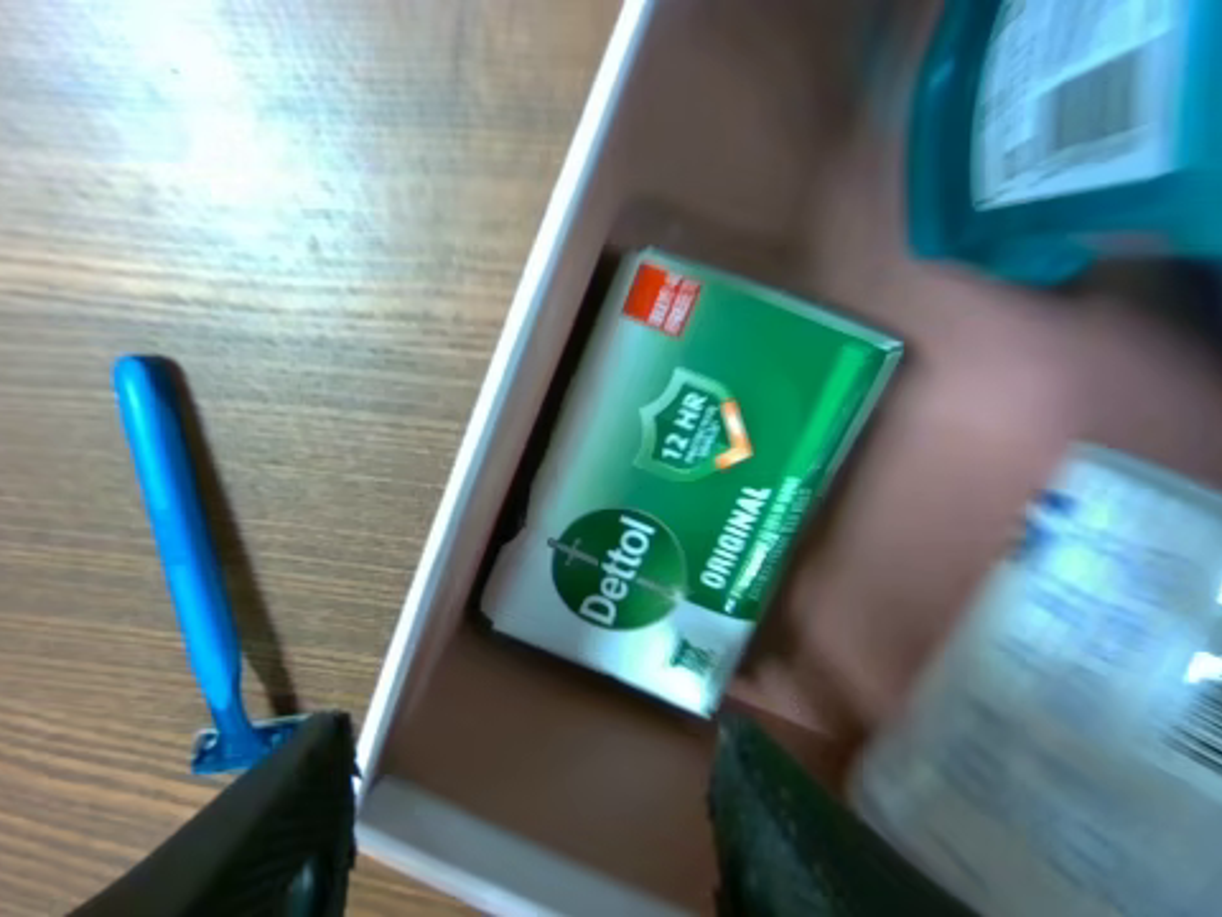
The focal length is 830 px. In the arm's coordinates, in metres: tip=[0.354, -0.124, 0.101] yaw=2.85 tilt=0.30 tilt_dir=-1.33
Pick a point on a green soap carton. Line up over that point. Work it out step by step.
Green soap carton: at (726, 383)
Where the gripper would land: (590, 552)
Gap right in the image ~ 0.025 m
Gap up in the image ~ 0.035 m
Image right, in the arm's axes = (cos(yaw), sin(yaw)) = (cos(2.85), sin(2.85)) = (-0.958, 0.287)
Image up, in the arm's axes = (-sin(yaw), cos(yaw)) = (-0.287, -0.958)
Move = gap right * image right + gap up * image up = 0.025 * (-0.958, 0.287) + 0.035 * (-0.287, -0.958) = (-0.034, -0.026) m
New position = tip + move = (0.354, -0.124) + (-0.034, -0.026) = (0.320, -0.150) m
Length of the move = sqrt((-0.034)**2 + (-0.026)**2) = 0.043 m
Lined up to begin with (within 0.02 m)? 0.043 >= 0.02, so no
